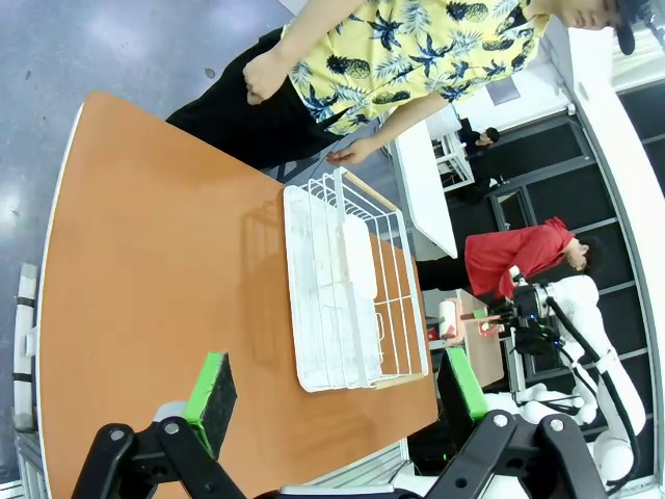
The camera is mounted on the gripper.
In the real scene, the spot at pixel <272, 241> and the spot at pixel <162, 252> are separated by 250 millimetres, point to point.
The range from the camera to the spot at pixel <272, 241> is 708 millimetres.
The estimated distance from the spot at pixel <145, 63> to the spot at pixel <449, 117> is 2674 millimetres.
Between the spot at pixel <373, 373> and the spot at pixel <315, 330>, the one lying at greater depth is the spot at pixel <373, 373>.
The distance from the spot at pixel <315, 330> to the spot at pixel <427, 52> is 605 millimetres.
